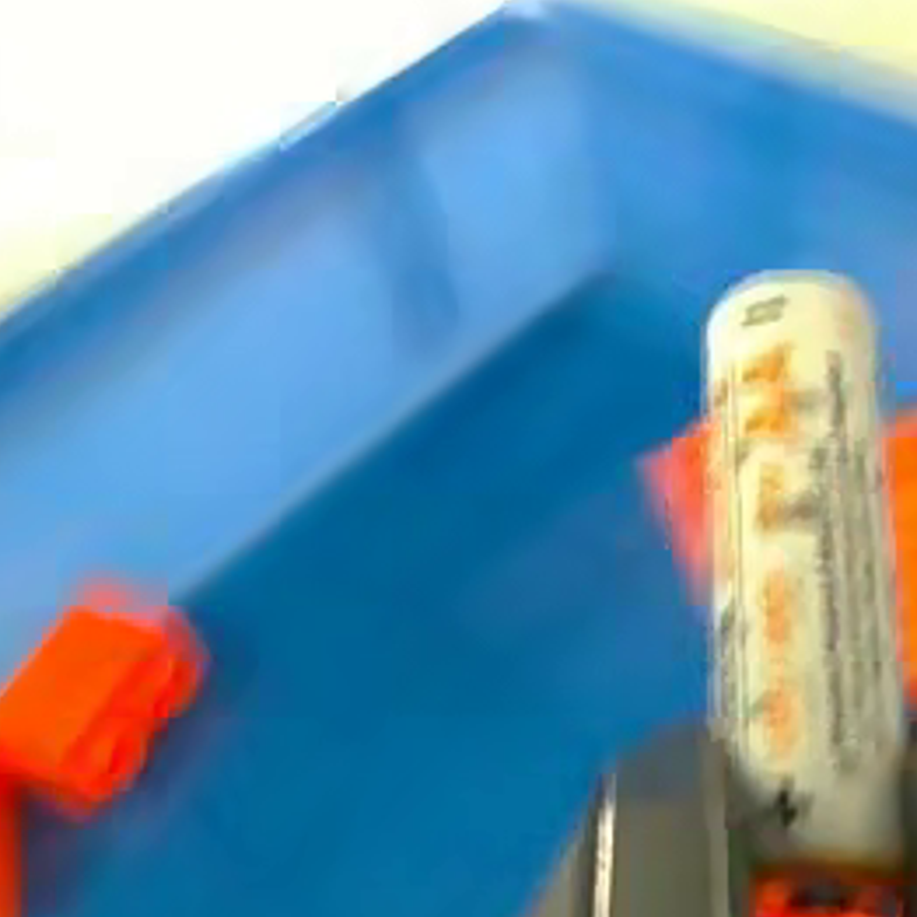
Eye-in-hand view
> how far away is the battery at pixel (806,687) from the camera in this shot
About 0.096 m
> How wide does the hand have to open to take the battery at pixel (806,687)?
About 0.013 m
